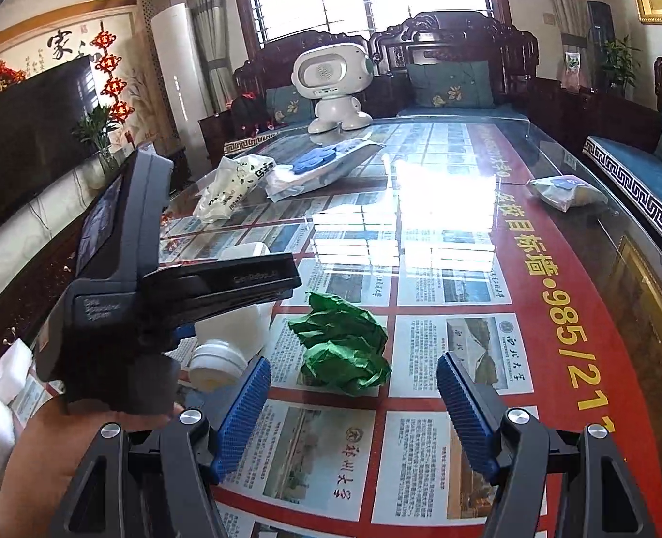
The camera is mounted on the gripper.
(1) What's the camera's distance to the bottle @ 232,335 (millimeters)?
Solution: 198 mm
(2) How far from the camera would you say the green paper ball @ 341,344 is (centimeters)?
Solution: 18.7 cm
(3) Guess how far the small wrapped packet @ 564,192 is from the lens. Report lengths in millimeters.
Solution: 290 mm
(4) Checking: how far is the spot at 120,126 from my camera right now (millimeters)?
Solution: 1699 mm
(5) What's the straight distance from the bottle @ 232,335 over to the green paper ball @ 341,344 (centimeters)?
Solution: 7.7 cm
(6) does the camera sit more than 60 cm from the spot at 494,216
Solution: nope
